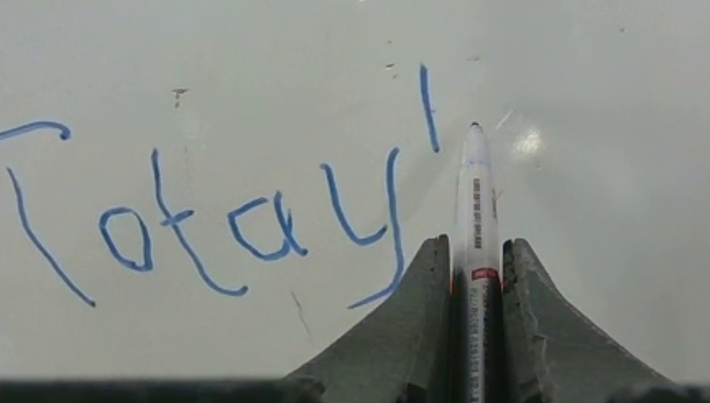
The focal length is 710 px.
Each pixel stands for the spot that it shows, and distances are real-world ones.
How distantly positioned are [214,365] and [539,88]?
6.43 inches

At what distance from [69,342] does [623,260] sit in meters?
0.213

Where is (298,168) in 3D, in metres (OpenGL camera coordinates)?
(-0.018, 0.012, -0.254)

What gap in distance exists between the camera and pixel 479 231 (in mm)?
146

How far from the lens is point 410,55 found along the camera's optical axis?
229 millimetres

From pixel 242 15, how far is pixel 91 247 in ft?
0.350

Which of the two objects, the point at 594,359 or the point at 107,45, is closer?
the point at 594,359

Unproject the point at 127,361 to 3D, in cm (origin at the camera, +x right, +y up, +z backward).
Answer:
(-8.6, -6.2, -30.0)

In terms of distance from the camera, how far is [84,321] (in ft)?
0.967

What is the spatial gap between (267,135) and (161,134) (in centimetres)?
3.6

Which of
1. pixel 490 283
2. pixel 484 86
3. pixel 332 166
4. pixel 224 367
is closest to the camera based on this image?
pixel 490 283

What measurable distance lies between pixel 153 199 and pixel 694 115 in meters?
0.188

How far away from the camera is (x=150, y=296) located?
0.286 m

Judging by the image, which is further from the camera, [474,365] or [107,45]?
[107,45]

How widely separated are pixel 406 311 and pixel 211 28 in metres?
0.161

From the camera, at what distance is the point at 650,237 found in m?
0.230

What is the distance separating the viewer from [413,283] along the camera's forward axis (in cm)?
11.5

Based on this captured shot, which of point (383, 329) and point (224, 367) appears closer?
point (383, 329)

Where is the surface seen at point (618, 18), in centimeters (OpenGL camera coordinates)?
(8.2, 5.7, -20.8)

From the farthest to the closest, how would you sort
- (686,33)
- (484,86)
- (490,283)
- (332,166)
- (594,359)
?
1. (332,166)
2. (484,86)
3. (686,33)
4. (490,283)
5. (594,359)

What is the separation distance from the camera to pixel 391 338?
3.69 inches

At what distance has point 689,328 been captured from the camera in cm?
23.7

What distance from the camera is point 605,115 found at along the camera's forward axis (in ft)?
0.723
